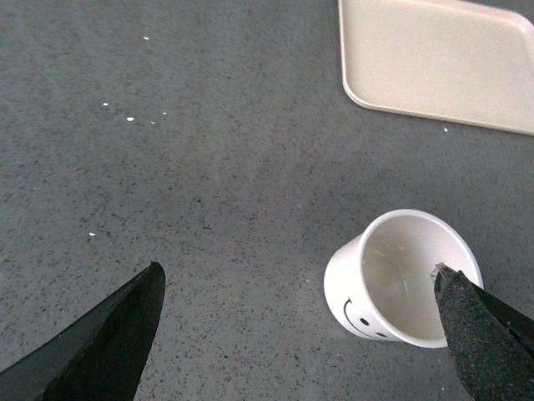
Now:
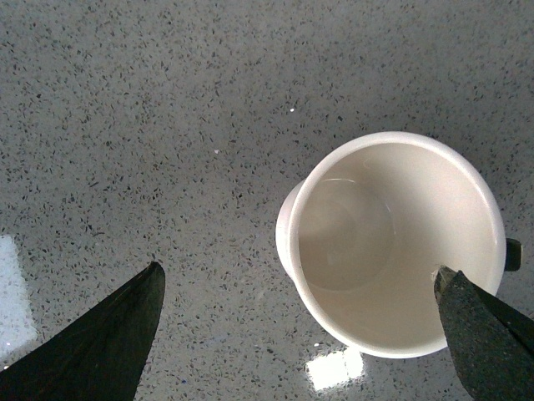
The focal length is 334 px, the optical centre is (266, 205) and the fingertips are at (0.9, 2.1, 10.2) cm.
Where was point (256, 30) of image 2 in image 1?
[343, 146]
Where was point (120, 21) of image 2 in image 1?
[266, 114]
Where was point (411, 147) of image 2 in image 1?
[423, 220]
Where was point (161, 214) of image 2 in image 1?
[252, 231]
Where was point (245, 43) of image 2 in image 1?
[335, 151]
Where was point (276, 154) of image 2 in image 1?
[337, 221]
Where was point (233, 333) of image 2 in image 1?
[273, 333]
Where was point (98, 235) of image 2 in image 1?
[206, 229]
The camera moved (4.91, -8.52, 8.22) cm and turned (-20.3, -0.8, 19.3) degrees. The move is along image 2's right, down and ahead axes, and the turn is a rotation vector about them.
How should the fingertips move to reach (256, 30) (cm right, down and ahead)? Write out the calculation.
Same point in image 1: (343, 146)
Lens distortion: small
Without the rotation = (343, 146) rotated by (20.3, 0.8, -19.3) degrees = (311, -17)
Parallax in x = 311 - 256 = 55 px
Pixels from centre = 311 - 266 = 45 px
Depth = (focal length * move right - pixels from centre * move ahead) / parallax = (334 * 4.91 - 45 * 8.22) / 55 = (1639.94 - 369.9) / 55 = 1270.04 / 55 = 23.1 cm
Right of the camera = (x - centre x) * depth / focal length = (256 - 266) * 23.1 / 334 = -0.7 cm
Down from the camera = (y - centre y) * depth / focal length = (30 - 205) * 23.1 / 334 = -12.1 cm
From the fingertips = (right, down, depth) - fingertips = (-0.7, -12.1, 23.1) - (0.9, 2.1, 10.2) = (-1.6, -14.2, 12.9) cm
Between the fingers? no
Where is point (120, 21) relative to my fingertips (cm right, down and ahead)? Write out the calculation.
Same point in image 1: (266, 114)
Lens distortion: small
Without the rotation = (266, 114) rotated by (20.3, 0.8, -19.3) degrees = (213, -25)
Parallax in x = 213 - 120 = 93 px
Pixels from centre = 213 - 266 = -53 px
Depth = (focal length * move right - pixels from centre * move ahead) / parallax = (334 * 4.91 - (-53) * 8.22) / 93 = (1639.94 - (-435.66)) / 93 = 2075.6 / 93 = 22.3 cm
Right of the camera ~ -9.9 cm
Down from the camera ~ -12.4 cm
From the fingertips = (right, down, depth) - fingertips = (-9.9, -12.4, 22.3) - (0.9, 2.1, 10.2) = (-10.8, -14.5, 12.1) cm
Between the fingers? no
